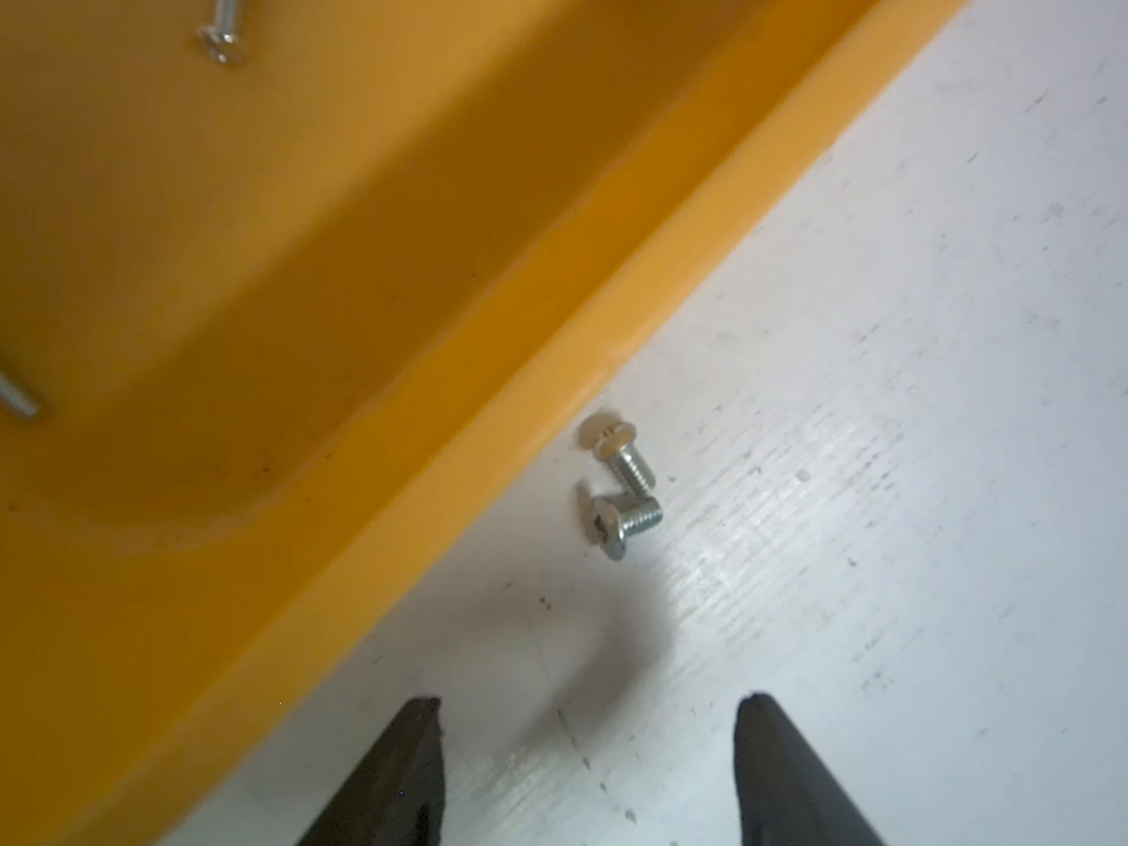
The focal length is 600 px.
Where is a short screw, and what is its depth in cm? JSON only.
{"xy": [614, 446], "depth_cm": 11.2}
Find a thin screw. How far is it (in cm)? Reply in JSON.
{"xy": [223, 43], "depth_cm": 9.9}
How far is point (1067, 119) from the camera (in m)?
0.13
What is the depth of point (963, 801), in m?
0.13
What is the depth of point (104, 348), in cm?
10.0
